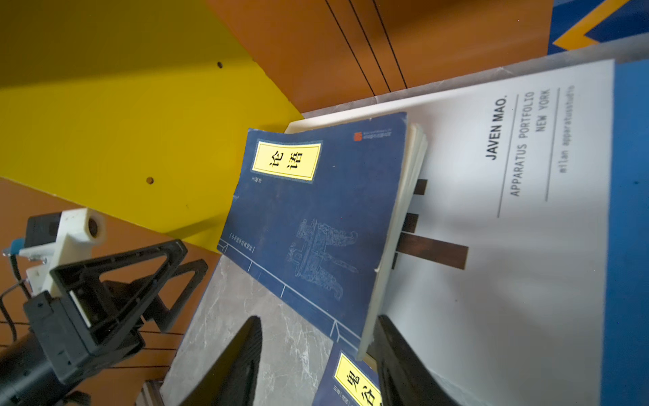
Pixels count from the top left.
Q1. Printed on a clear overhead transparency and flipped over, which side of the navy book at (316, 225) would the white book at (509, 263) show up on, right or left?
A1. left

Q2. Numbering the items starting from the image's left edge, which gets number 1, the navy book at (316, 225) or the white book at (509, 263)?
A2. the navy book

Q3. If a cord tied at the lens exactly reached the navy book at (316, 225), would it be too short for the white book at (509, 263)?
A3. no

Q4. Starting at the camera, which would the arm touch after the shorter straight move, the white book at (509, 263) or the navy book at (316, 225)?
A4. the white book

